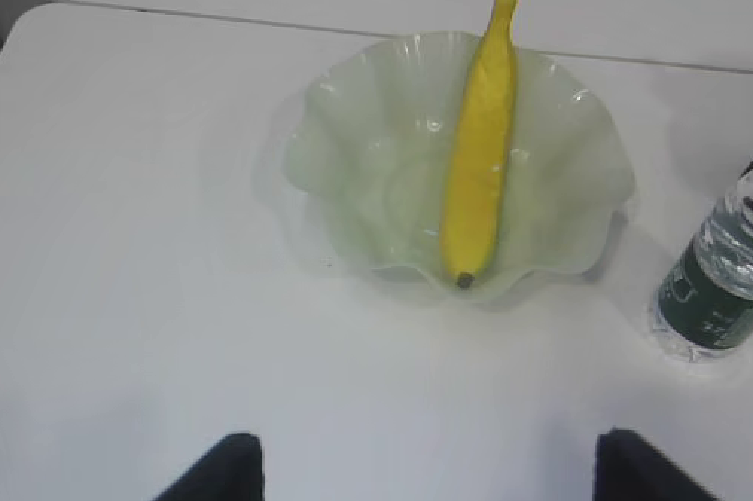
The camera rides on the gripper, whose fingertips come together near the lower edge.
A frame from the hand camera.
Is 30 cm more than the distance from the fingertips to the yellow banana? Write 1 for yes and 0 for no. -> 0
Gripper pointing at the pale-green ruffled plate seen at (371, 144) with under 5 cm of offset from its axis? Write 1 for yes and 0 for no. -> 1
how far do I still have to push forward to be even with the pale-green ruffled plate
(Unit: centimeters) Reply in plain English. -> The approach-axis offset between the TCP and the pale-green ruffled plate is 41.2 cm.
